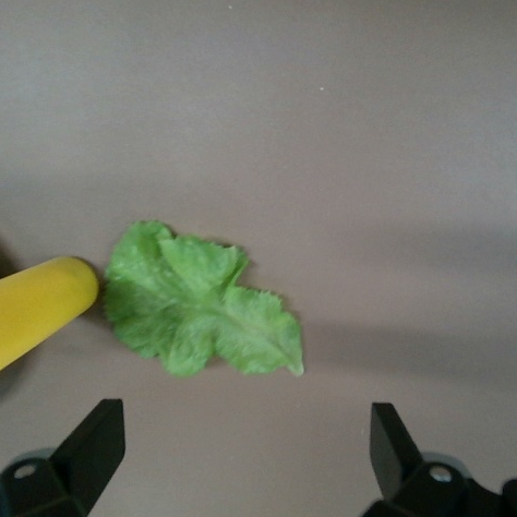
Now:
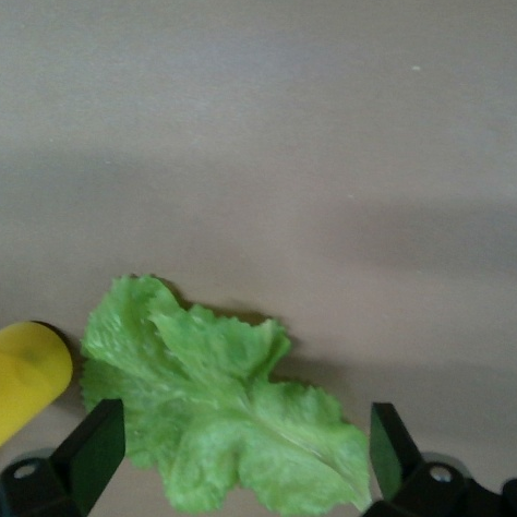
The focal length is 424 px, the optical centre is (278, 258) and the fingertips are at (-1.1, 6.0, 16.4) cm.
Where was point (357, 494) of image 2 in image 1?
[293, 365]
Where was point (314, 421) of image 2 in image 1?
[264, 316]
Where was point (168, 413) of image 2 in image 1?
[166, 317]
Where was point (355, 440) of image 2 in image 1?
[291, 329]
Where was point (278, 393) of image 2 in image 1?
[241, 296]
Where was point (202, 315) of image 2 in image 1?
[192, 240]
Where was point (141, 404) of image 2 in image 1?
[147, 310]
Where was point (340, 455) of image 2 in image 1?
[282, 339]
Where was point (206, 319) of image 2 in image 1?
[195, 242]
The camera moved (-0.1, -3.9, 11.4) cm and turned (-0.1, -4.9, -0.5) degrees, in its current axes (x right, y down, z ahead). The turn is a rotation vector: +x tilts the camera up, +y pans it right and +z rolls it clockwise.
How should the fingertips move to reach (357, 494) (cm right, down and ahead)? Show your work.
In image 1: (293, 365)
Lens distortion: small
Corrected for the turn = (293, 365) rotated by (0.1, 4.9, 0.5) degrees = (329, 365)
Shift in y = 365 - 494 = -129 px
Pixels from centre = 365 - 258 = 107 px
Depth = (focal length * move down - pixels from centre * move ahead) / shift = (424 * (-3.9) - 107 * 11.4) / (-129) = (-1653.6 - 1219.8) / (-129) = -2873.4 / (-129) = 22.3 cm
Right of the camera ≈ 4.2 cm
Down from the camera ≈ 12.6 cm
From the fingertips = (right, down, depth) - fingertips = (4.2, 12.6, 22.3) - (-1.1, 6.0, 16.4) = (5.3, 6.6, 5.9) cm
Between the fingers? no
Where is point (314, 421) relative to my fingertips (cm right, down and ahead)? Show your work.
In image 1: (264, 316)
Lens distortion: small
Corrected for the turn = (264, 316) rotated by (0.1, 4.9, 0.5) degrees = (300, 315)
Shift in y = 315 - 421 = -106 px
Pixels from centre = 315 - 258 = 57 px
Depth = (focal length * move down - pixels from centre * move ahead) / shift = (424 * (-3.9) - 57 * 11.4) / (-106) = (-1653.6 - 649.8) / (-106) = -2303.4 / (-106) = 21.7 cm
Right of the camera = (x - centre x) * depth / focal length = (314 - 278) * 21.7 / 424 = 1.8 cm
Down from the camera = (y - centre y) * depth / focal length = (421 - 258) * 21.7 / 424 = 8.3 cm
From the fingertips = (right, down, depth) - fingertips = (1.8, 8.3, 21.7) - (-1.1, 6.0, 16.4) = (2.9, 2.3, 5.3) cm
Between the fingers? no
